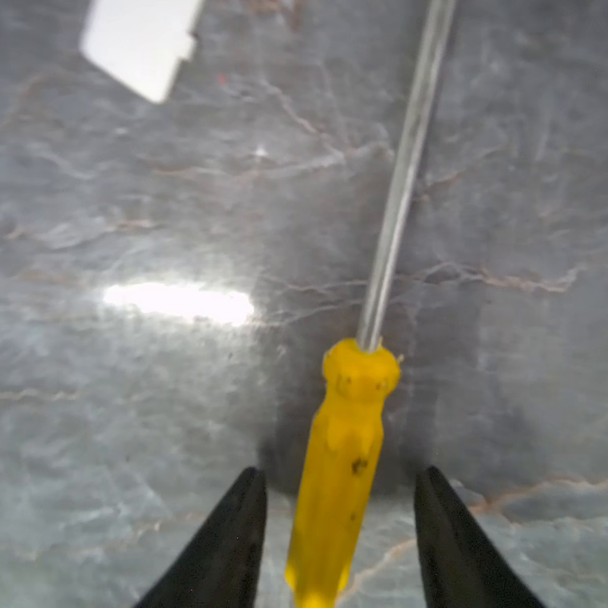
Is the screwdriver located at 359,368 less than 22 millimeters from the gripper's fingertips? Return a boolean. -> False
